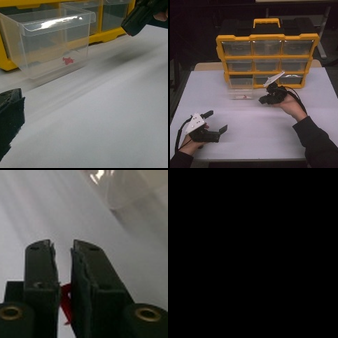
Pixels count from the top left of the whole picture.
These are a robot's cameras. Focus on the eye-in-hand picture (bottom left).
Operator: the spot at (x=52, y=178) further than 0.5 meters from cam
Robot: nope
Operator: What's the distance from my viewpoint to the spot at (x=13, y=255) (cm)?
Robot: The depth is 19.5 centimeters.
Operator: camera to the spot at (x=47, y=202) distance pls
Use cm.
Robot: Its depth is about 21.1 centimeters.
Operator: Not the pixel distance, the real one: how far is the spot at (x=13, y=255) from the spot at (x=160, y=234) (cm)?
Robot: roughly 9.6 centimeters
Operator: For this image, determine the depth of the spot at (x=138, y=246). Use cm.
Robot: It's about 19.9 centimeters away.
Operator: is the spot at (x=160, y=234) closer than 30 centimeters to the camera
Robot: yep
